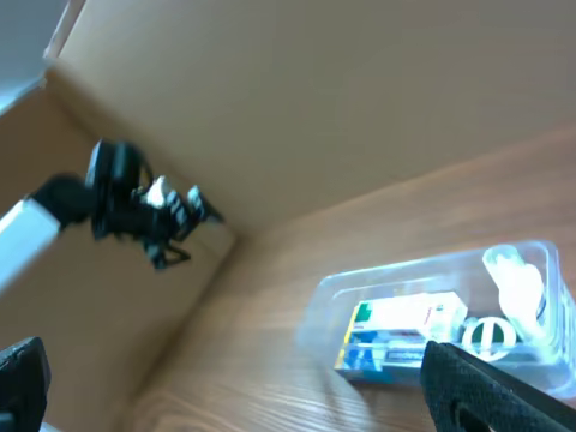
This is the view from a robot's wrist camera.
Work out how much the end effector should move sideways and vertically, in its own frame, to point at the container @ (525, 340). Right 273 mm, down 198 mm.
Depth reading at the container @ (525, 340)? 378 mm.
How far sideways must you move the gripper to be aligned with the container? Right 273 mm.
